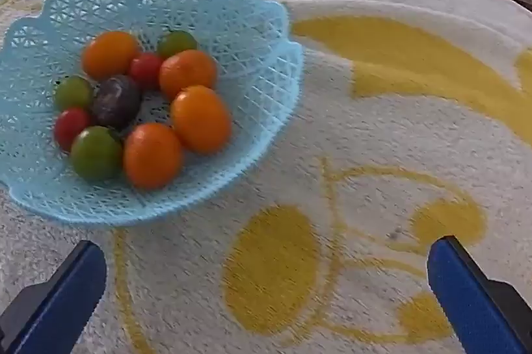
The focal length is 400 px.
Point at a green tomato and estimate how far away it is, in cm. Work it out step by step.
Location: (95, 158)
Endpoints: (96, 126), (96, 180)
Apparent span = 180 - 126 = 54 px
True span ≈ 3.1 cm
Depth = focal length · true span / apparent span = 400 · 3.1 / 54 = 23.0 cm
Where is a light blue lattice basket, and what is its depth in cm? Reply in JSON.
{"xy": [243, 28], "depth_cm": 27.7}
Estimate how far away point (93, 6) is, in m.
0.29
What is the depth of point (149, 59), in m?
0.27
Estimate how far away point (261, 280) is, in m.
0.21
